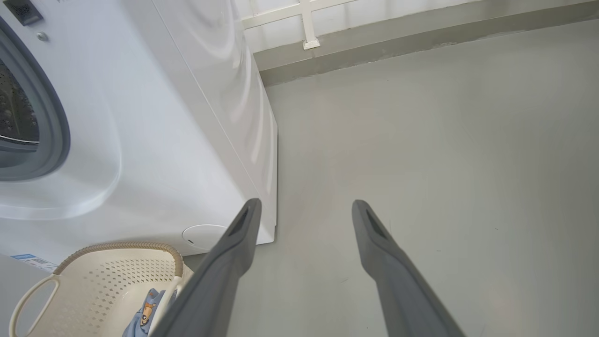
What depth would a depth sensor at the camera report for the pale wall at (351, 17)?
A: 101.2 cm
B: 47.5 cm
C: 215.4 cm
A
So how far away from us is point (201, 68) in this picture?
A: 28.5 cm
B: 50.3 cm
A
How much farther away does point (490, 98) sit than point (58, 25)?
A: 43.4 cm
B: 75.8 cm
A
How far away from the viewer does point (113, 147) sit?
A: 3.1 cm
B: 6.4 cm
C: 28.1 cm
D: 13.5 cm
C
What depth would a depth sensor at the camera report for point (459, 127)?
A: 57.3 cm
B: 125.8 cm
A
